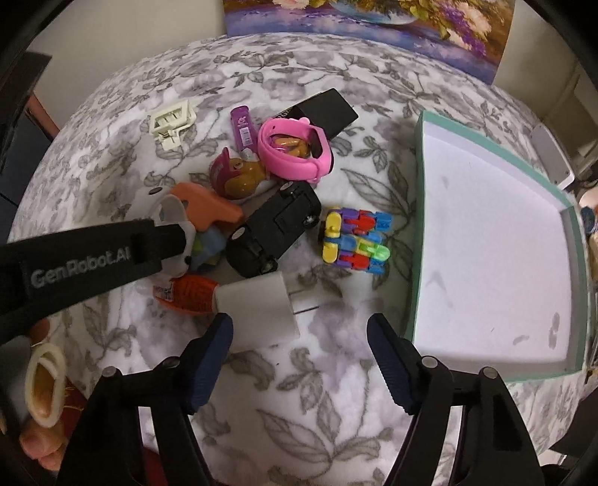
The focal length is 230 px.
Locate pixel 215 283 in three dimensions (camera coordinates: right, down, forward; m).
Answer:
(-0.054, 0.017, 0.142)

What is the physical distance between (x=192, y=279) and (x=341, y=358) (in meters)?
0.112

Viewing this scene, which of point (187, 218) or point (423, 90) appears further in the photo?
point (423, 90)

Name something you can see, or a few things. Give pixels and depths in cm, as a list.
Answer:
- car [275, 233]: 14.5 cm
- charger [258, 310]: 12.9 cm
- box [486, 239]: 15.5 cm

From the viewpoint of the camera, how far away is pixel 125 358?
14.0 cm

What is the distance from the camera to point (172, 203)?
0.128 m

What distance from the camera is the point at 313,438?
121 mm

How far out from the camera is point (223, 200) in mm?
156

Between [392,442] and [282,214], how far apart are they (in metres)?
0.182

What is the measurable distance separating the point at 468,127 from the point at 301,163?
0.257 meters

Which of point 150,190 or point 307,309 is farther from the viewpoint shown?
point 150,190

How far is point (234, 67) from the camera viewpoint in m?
0.239

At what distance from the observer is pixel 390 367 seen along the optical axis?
8.4cm

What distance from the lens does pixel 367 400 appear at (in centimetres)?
12.9

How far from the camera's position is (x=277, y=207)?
143mm

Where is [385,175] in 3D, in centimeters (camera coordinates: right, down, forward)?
(7.6, -7.0, 18.0)

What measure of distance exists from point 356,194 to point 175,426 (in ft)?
0.598

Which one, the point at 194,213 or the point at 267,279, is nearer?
the point at 267,279
